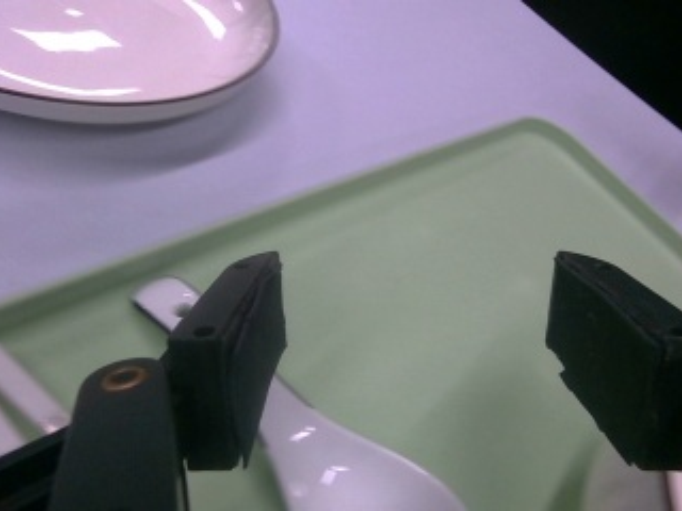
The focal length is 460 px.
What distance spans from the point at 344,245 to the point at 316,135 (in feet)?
0.25

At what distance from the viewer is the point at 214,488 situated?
0.443 feet

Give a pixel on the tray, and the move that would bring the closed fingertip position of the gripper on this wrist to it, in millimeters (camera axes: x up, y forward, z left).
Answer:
(452,245), offset (12, 115, -39)

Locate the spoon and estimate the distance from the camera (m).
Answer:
(346, 465), 0.140 m

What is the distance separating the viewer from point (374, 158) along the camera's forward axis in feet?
0.83

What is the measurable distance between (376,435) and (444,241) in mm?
104

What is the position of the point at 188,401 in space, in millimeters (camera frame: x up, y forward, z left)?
(-22, 70, 23)

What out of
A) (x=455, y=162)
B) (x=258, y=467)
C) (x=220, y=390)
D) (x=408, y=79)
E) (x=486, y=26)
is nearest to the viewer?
(x=220, y=390)

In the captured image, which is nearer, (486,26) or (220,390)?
(220,390)

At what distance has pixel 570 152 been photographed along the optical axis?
323mm

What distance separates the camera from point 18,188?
0.570 feet

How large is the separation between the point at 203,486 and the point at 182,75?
192 mm

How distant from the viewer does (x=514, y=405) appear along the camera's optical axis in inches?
7.30

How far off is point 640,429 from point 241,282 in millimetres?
70

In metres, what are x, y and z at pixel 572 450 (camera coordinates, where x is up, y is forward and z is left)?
(-0.080, 0.182, -0.095)

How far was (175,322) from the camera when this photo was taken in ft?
0.50

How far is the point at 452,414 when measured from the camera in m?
0.17

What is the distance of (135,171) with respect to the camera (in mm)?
196

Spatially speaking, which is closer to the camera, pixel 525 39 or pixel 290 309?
pixel 290 309
